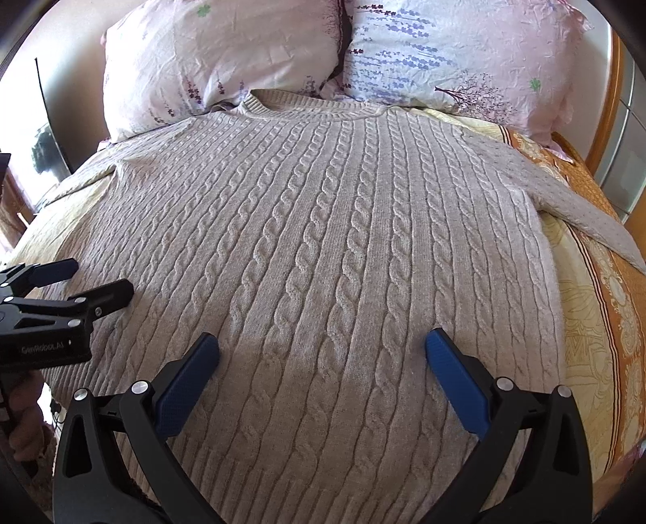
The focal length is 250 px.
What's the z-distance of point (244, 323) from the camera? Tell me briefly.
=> Measured from the camera, point (244, 323) is 11.7 cm away.
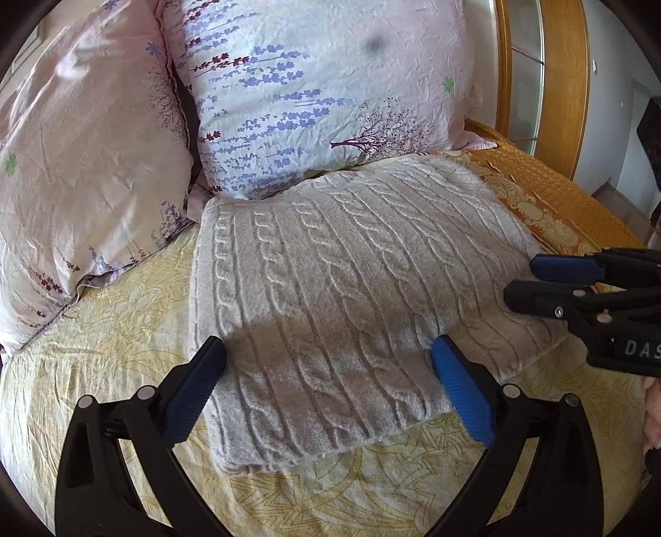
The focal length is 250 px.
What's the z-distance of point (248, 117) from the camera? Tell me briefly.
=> Measured from the camera, point (248, 117) is 22.6 cm away.
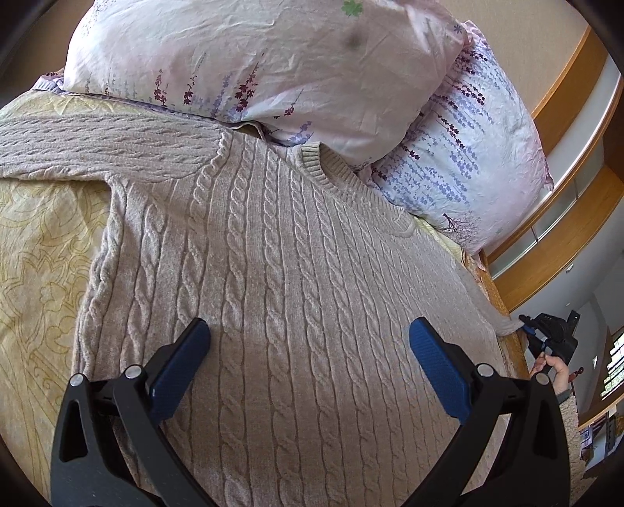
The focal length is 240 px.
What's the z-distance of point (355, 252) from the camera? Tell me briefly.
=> Measured from the camera, point (355, 252) is 23.1 cm away.
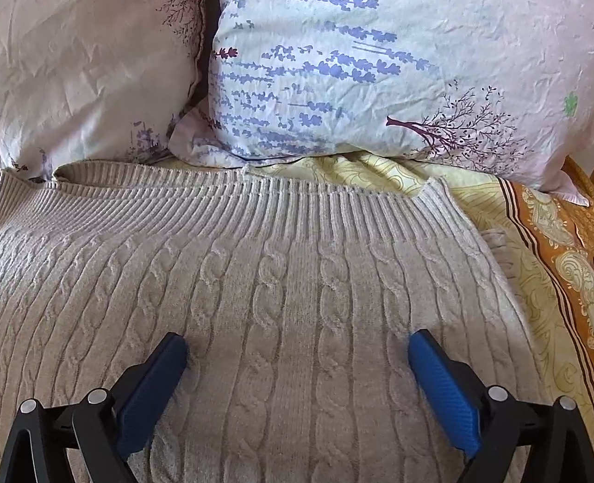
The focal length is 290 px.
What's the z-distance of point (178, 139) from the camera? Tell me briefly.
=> Measured from the camera, point (178, 139) is 23.7 cm away.
